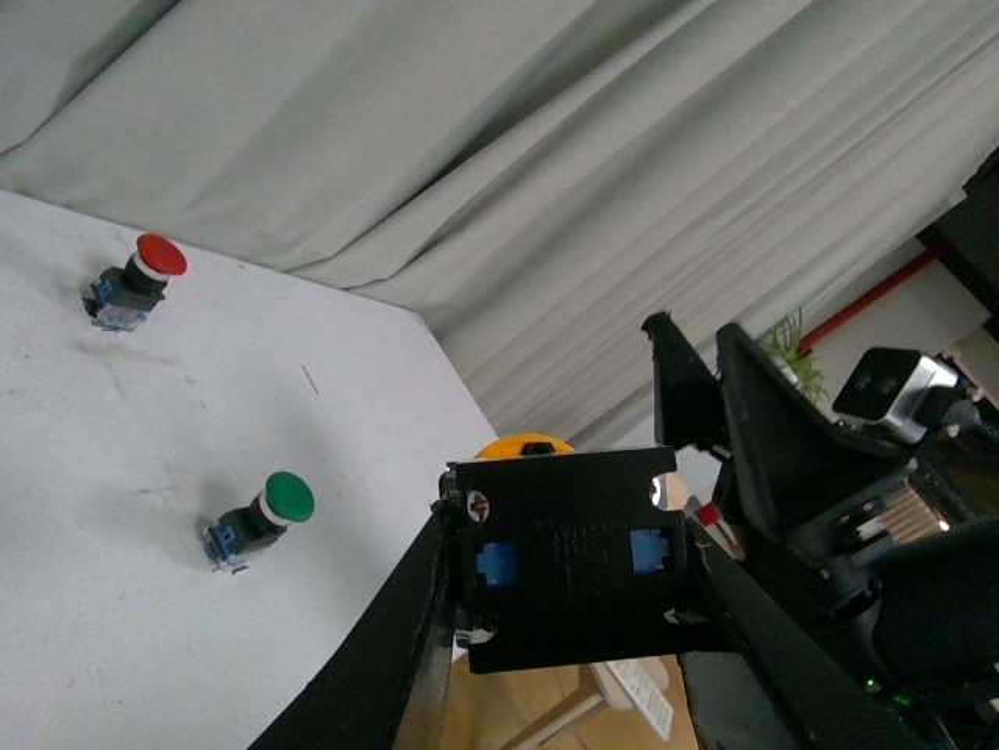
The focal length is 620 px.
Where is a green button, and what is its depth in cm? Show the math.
Pixel: (289, 496)
Opposite edges: (290, 474), (290, 521)
Span in the image = 521 − 474 = 47 px
True span ≈ 3.2 cm
Depth = focal length × true span / span in the image = 620 × 3.2 / 47 = 42.2 cm
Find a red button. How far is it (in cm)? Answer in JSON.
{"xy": [158, 250], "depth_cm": 45.9}
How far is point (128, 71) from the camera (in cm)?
42.2
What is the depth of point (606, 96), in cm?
73.8
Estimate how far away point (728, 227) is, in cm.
114.0
